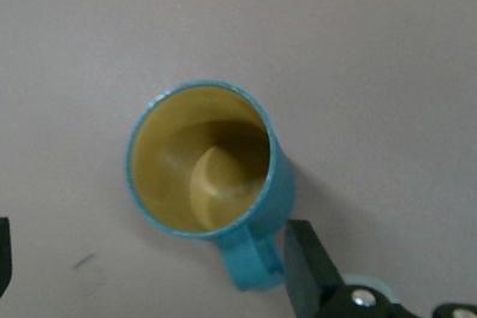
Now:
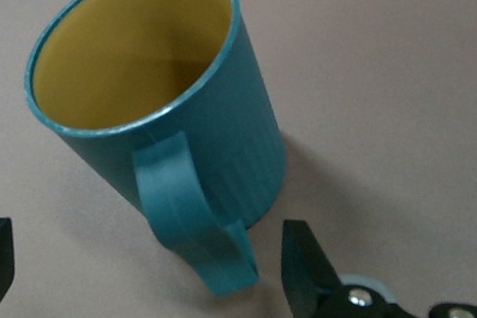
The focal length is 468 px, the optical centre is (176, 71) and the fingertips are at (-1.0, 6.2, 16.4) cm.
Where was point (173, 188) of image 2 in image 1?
[245, 262]
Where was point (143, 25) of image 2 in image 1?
[190, 112]
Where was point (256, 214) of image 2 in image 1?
[277, 226]
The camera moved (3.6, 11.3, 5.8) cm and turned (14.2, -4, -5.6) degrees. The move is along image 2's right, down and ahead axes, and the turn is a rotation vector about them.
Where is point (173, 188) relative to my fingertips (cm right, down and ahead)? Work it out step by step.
Same point in image 1: (245, 262)
Lens distortion: small
Corrected for the turn = (245, 262) rotated by (-14.2, 4, 5.6) degrees = (264, 429)
Parallax in y = 429 − 188 = 241 px
Pixels from centre = 429 − 71 = 358 px
Depth = (focal length × move down − pixels from centre × move ahead) ÷ parallax = (468 × 11.3 − 358 × 5.8) ÷ 241 = (5288.4 − 2076.4) ÷ 241 = 3212 ÷ 241 = 13.3 cm
Right of the camera = (x − centre x) × depth ÷ focal length = (173 − 176) × 13.3 ÷ 468 = -0.1 cm
Down from the camera = (y − centre y) × depth ÷ focal length = (188 − 71) × 13.3 ÷ 468 = 3.3 cm
From the fingertips = (right, down, depth) − fingertips = (-0.1, 3.3, 13.3) − (-1.0, 6.2, 16.4) = (0.9, -2.9, -3.1) cm
Would closing now pinch that exact spot? no
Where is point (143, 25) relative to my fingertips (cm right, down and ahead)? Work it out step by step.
Same point in image 1: (190, 112)
Lens distortion: small
Corrected for the turn = (190, 112) rotated by (-14.2, 4, 5.6) degrees = (214, 237)
Parallax in y = 237 − 25 = 212 px
Pixels from centre = 237 − 71 = 166 px
Depth = (focal length × move down − pixels from centre × move ahead) ÷ parallax = (468 × 11.3 − 166 × 5.8) ÷ 212 = (5288.4 − 962.8) ÷ 212 = 4325.6 ÷ 212 = 20.4 cm
Right of the camera = (x − centre x) × depth ÷ focal length = (143 − 176) × 20.4 ÷ 468 = -1.4 cm
Down from the camera = (y − centre y) × depth ÷ focal length = (25 − 71) × 20.4 ÷ 468 = -2.0 cm
From the fingertips = (right, down, depth) − fingertips = (-1.4, -2.0, 20.4) − (-1.0, 6.2, 16.4) = (-0.4, -8.2, 4.0) cm
Would closing now pinch that exact spot? no
